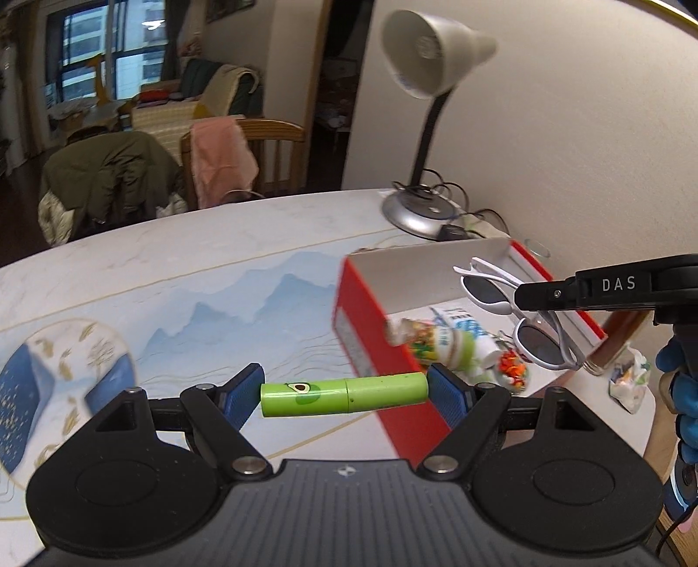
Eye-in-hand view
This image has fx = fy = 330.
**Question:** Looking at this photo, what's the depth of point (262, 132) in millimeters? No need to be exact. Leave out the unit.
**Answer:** 1059

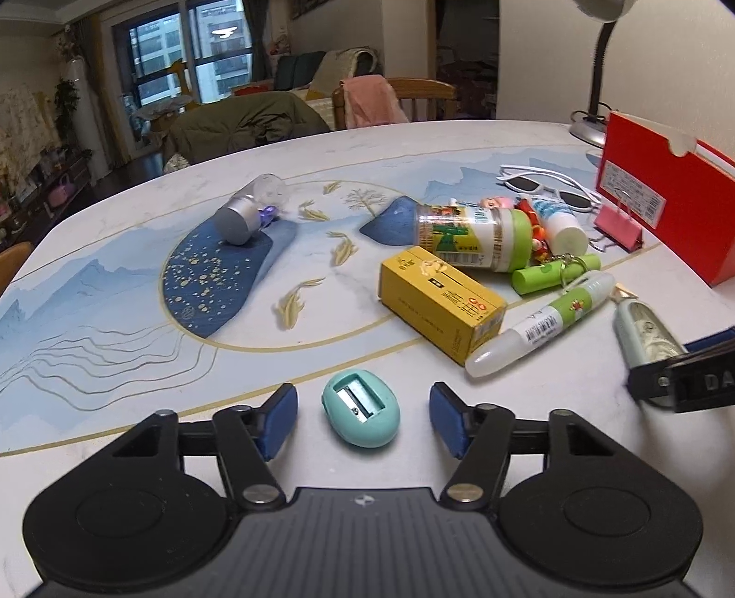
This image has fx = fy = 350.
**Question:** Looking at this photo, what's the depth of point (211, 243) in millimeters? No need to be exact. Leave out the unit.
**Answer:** 301

